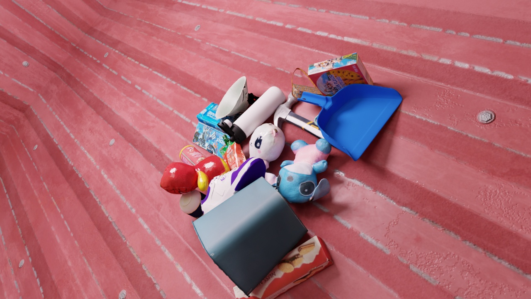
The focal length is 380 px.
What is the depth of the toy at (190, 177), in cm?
119.2
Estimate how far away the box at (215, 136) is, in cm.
134.5
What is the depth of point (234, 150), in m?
1.21
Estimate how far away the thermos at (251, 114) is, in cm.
122.0
